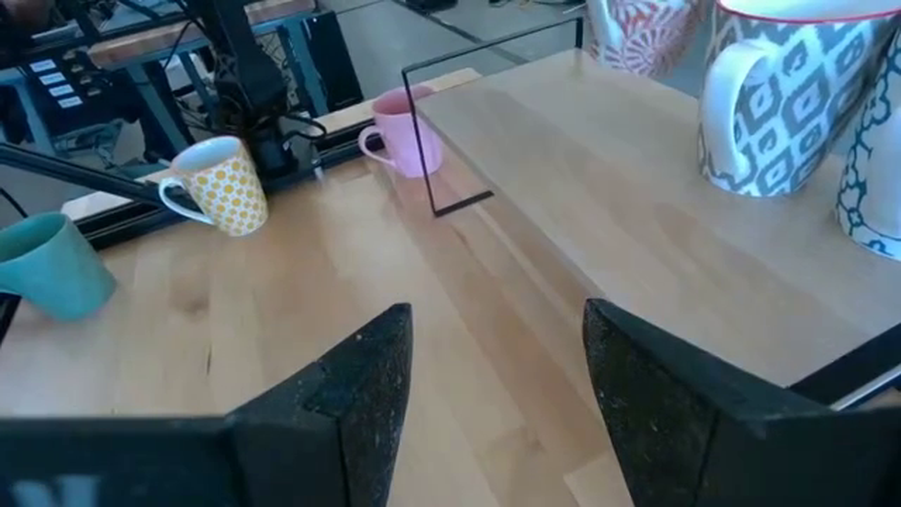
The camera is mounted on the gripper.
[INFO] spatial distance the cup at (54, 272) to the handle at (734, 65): 637 mm
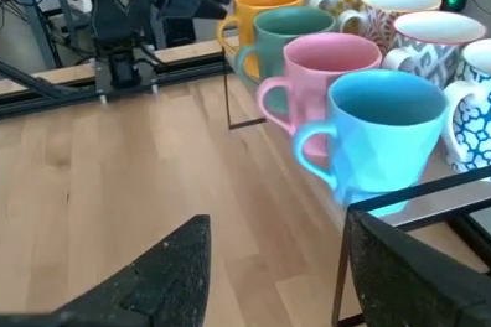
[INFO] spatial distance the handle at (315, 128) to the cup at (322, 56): 123 mm
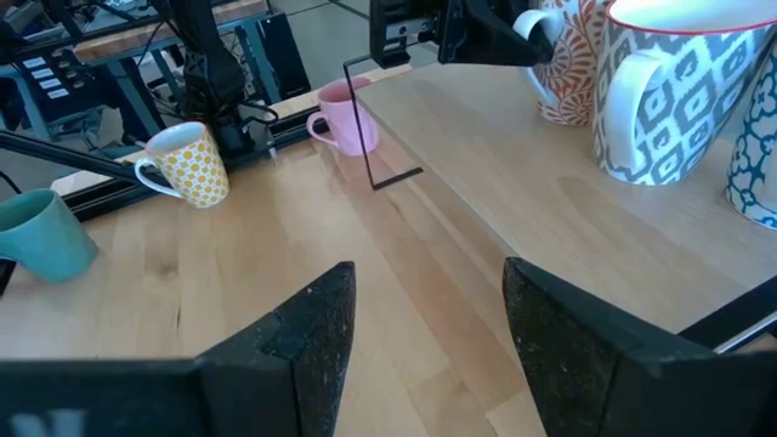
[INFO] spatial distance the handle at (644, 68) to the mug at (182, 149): 524 mm
